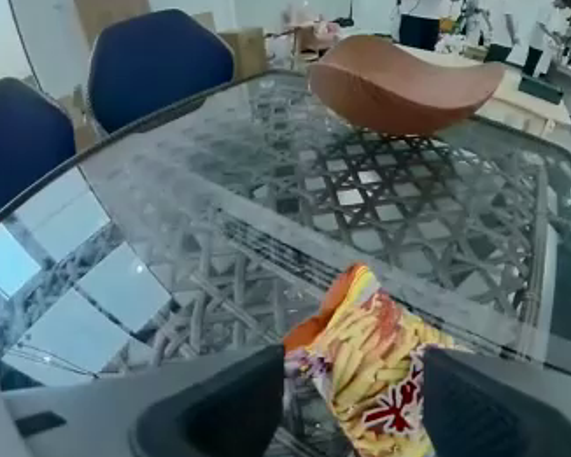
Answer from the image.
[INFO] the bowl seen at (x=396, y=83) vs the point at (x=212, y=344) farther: The bowl seen at (x=396, y=83).
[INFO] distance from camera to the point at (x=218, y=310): 18.5 centimeters.
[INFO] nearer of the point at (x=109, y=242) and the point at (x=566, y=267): The point at (x=566, y=267).
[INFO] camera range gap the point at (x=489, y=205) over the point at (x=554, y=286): 7.3 centimeters.
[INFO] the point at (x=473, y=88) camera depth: 25.2 centimeters.
